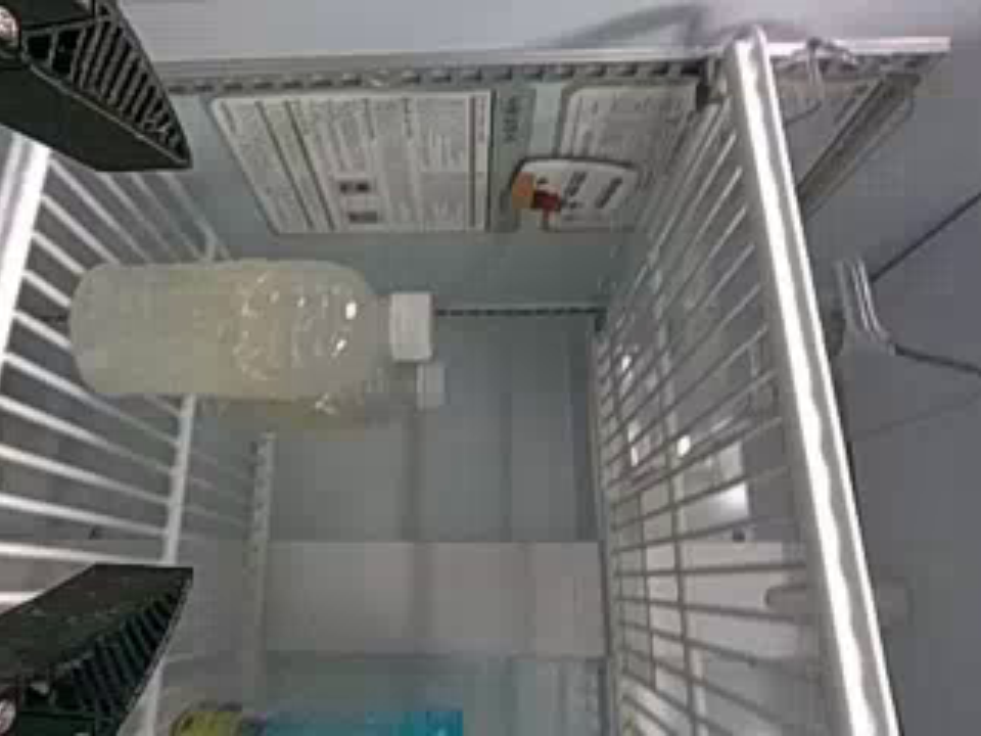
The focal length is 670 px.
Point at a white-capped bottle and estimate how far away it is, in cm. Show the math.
Position in the image: (274, 329)
Edges: (72, 331), (430, 331)
Size in the image = 430 - 72 = 358 px
True size ≈ 15.4 cm
Depth = focal length · true size / size in the image = 670 · 15.4 / 358 = 28.8 cm
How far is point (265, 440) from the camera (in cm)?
55.7
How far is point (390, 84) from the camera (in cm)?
31.4
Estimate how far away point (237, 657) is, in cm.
49.7
